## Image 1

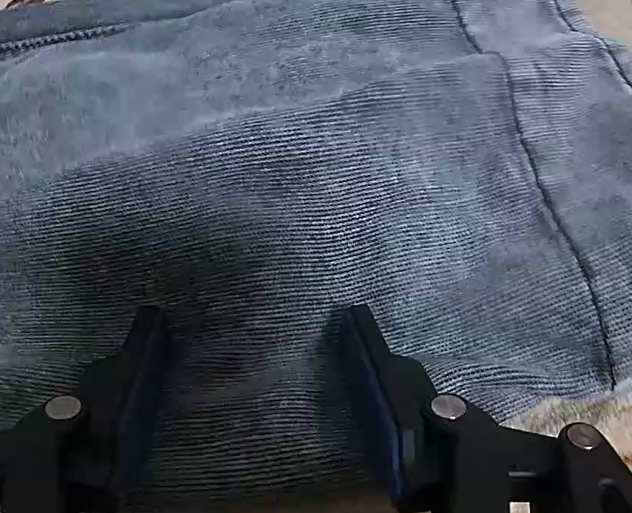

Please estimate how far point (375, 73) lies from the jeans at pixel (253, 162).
Roughly 5.2 cm in a straight line.
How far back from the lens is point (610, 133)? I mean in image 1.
Depth: 13.3 cm.
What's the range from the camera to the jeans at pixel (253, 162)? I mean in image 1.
Roughly 12.7 cm from the viewpoint.
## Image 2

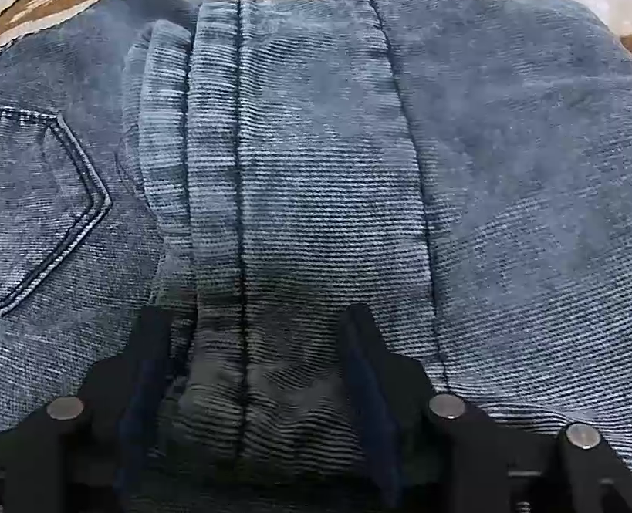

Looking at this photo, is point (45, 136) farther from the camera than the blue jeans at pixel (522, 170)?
Yes.
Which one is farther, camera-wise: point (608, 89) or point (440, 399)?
Point (608, 89).
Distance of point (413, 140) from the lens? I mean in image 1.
It's 13.2 cm away.
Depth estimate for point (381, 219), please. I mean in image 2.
I'd estimate 11.9 cm.
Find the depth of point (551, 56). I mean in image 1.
14.6 cm, roughly.
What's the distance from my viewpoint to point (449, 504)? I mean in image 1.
It's roughly 6.1 cm from the lens.
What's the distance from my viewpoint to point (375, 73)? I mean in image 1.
Close to 14.3 cm.
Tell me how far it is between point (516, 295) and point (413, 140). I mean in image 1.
It's about 5.3 cm.
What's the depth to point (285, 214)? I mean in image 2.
Around 12.0 cm.
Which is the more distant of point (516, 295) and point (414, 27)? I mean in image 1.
Point (414, 27) is further away.
